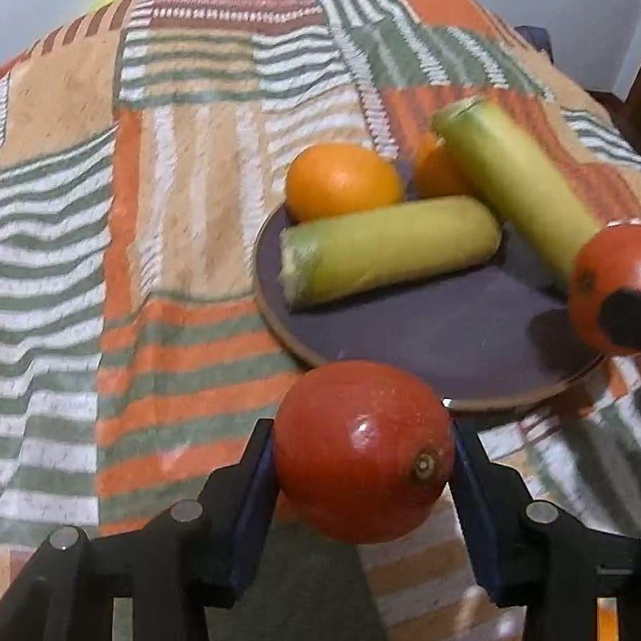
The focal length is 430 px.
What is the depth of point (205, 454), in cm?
15.6
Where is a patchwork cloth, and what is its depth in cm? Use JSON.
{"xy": [68, 350], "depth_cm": 18.2}
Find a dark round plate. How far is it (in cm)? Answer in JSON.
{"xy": [488, 334], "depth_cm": 19.7}
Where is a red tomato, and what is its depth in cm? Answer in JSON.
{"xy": [363, 445], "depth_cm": 9.0}
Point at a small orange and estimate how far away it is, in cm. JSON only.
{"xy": [332, 180], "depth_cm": 20.1}
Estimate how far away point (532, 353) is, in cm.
18.6
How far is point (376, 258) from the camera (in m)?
0.18
